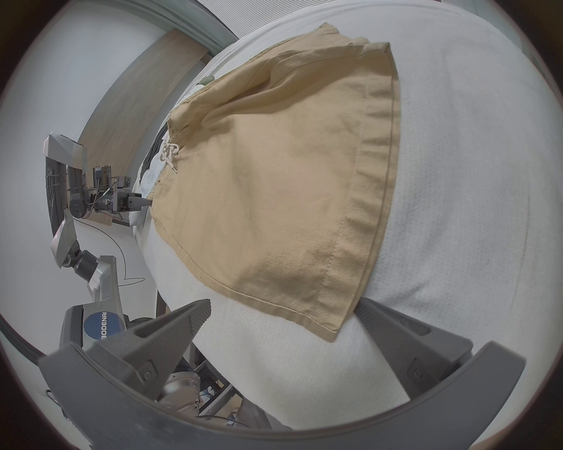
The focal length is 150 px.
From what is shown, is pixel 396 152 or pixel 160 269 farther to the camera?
pixel 160 269

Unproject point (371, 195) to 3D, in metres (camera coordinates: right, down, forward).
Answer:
(0.050, -0.017, 0.076)

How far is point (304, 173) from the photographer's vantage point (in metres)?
0.10

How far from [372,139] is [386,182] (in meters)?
0.03

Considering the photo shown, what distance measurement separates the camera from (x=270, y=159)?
11.9 centimetres

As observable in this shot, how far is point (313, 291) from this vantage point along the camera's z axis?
0.263 ft

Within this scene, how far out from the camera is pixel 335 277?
76mm

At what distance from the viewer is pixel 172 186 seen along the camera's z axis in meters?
0.27

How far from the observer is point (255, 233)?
0.365ft

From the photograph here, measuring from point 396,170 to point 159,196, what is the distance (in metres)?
0.39

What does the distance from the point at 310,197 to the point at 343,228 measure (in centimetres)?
2.8

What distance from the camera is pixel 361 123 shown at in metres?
0.08

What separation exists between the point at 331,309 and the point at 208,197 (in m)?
0.17

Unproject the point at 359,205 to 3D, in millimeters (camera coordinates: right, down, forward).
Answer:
(43, -11, 79)

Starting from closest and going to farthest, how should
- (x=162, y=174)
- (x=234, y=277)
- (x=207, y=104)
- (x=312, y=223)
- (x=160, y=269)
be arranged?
(x=312, y=223)
(x=234, y=277)
(x=207, y=104)
(x=160, y=269)
(x=162, y=174)

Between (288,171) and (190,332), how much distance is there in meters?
0.12

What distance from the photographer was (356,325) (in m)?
0.07

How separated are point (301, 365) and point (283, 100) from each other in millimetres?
227

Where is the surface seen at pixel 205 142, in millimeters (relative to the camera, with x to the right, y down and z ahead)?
(-129, -142, 226)

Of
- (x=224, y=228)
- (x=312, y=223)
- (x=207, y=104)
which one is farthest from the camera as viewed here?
(x=207, y=104)

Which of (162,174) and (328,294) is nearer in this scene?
(328,294)

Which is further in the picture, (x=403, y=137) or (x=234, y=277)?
(x=234, y=277)

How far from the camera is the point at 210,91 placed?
157 mm
